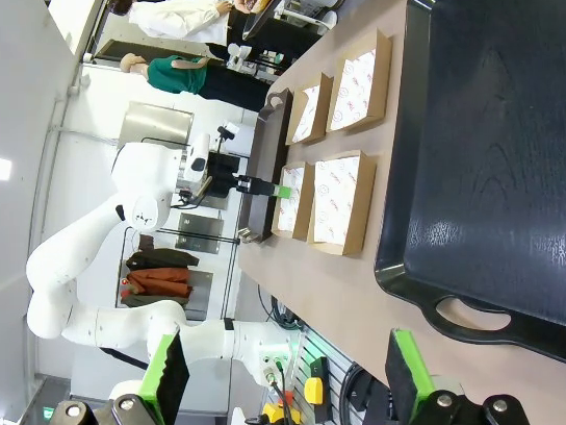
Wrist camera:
1. In this image, which is closer: the spot at (245,100) or the large black tray at pixel (505,164)?
Closer: the large black tray at pixel (505,164)
2. In this image, which is closer: the spot at (400,144) or the spot at (15,409)?
Closer: the spot at (400,144)
3. In this image, which is closer: the spot at (135,253) or the spot at (543,55)?
Closer: the spot at (543,55)
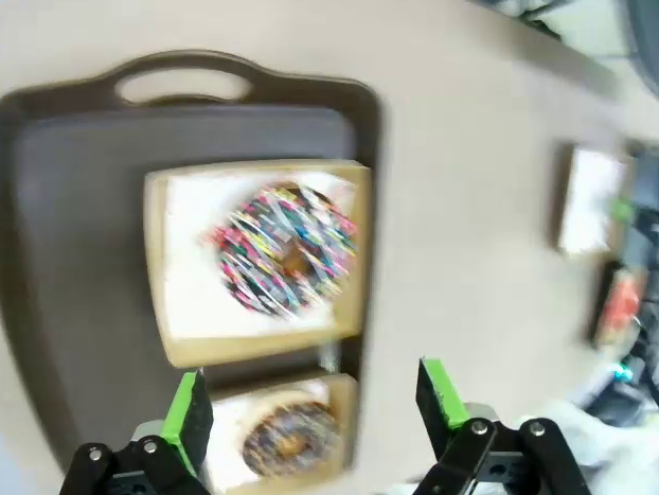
4. In this image, which is closer: the spot at (534,138) or the chocolate donut at pixel (288,442)?
Closer: the chocolate donut at pixel (288,442)
5. In this image, which is closer: the spot at (524,298) or the sprinkled purple donut at pixel (285,249)?
Closer: the sprinkled purple donut at pixel (285,249)
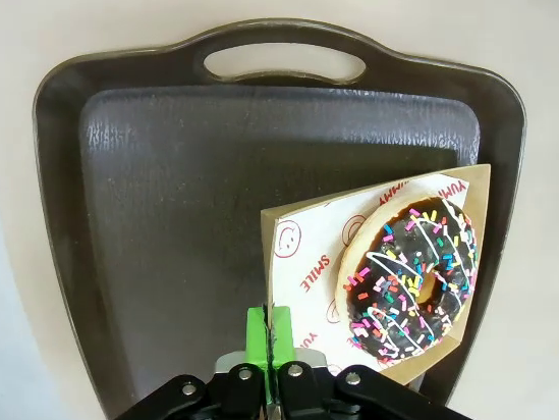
6. In this image, which is closer: the paper box at pixel (308,260) or the spot at (510,163)?
Closer: the paper box at pixel (308,260)
7. In this image, which is closer: the spot at (298,92) or the spot at (375,325)?
Closer: the spot at (375,325)
